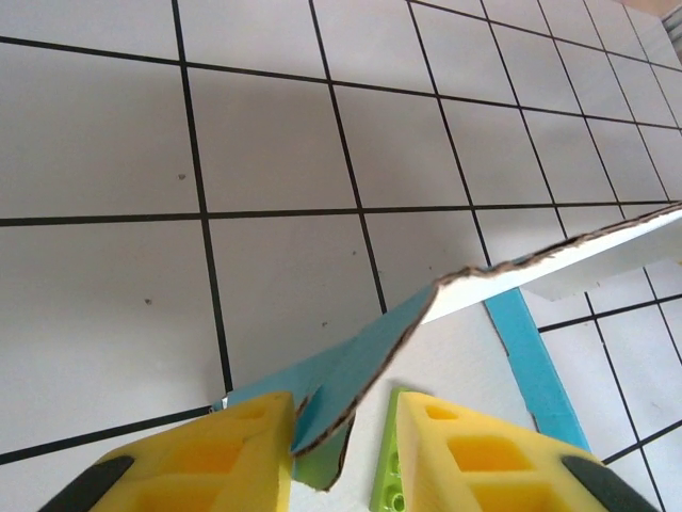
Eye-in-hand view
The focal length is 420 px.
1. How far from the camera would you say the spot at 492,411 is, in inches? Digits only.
10.7
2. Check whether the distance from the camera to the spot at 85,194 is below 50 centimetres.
Yes.
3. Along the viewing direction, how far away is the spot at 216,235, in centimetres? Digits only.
23.0
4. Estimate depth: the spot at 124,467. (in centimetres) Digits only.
6.1
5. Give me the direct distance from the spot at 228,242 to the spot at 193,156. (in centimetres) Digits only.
5.4
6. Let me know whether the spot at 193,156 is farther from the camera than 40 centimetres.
No.
